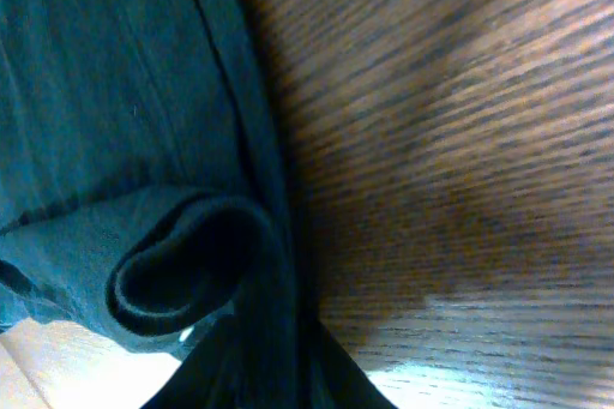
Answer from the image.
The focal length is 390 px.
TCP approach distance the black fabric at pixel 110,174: 3.8 centimeters
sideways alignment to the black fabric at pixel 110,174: left 4.8 centimeters
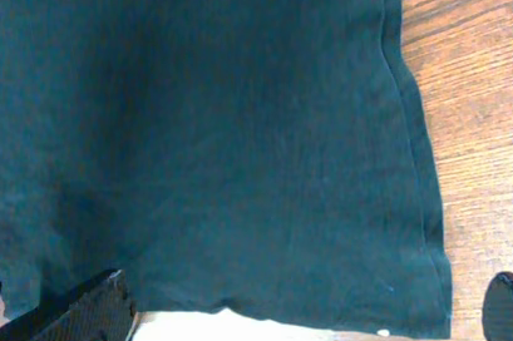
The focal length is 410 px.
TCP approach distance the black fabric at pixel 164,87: 24.6 centimeters
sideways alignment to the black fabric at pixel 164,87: left 11.7 centimeters
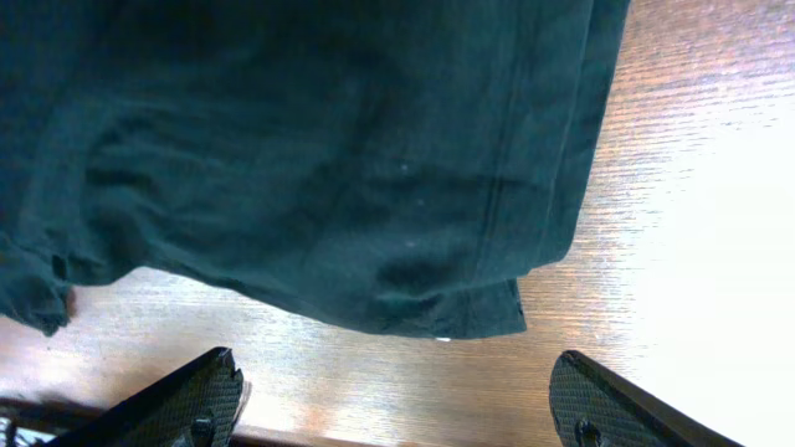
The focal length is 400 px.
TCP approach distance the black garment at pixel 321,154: 11.8 centimeters
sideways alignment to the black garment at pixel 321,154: left 3.6 centimeters
